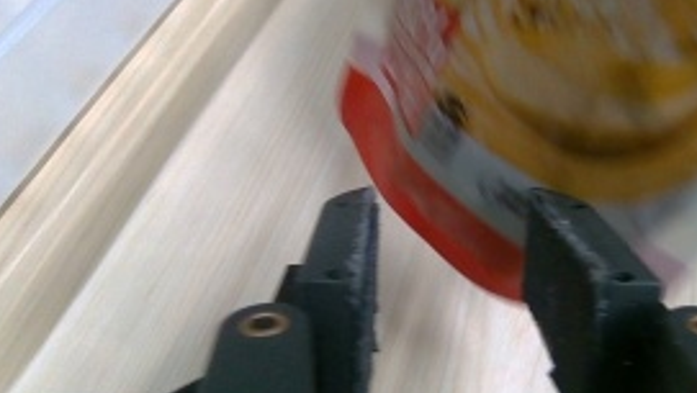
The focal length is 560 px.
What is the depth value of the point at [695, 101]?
9.8 centimeters
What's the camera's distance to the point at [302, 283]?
7.7 centimeters
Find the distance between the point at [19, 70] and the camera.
13.6 centimeters
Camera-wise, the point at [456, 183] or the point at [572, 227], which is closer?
the point at [572, 227]
